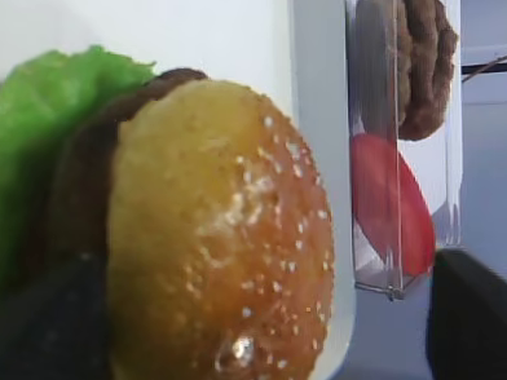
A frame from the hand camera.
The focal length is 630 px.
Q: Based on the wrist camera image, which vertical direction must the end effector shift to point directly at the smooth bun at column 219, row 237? up
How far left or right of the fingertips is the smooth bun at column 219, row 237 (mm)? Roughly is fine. 9 mm left
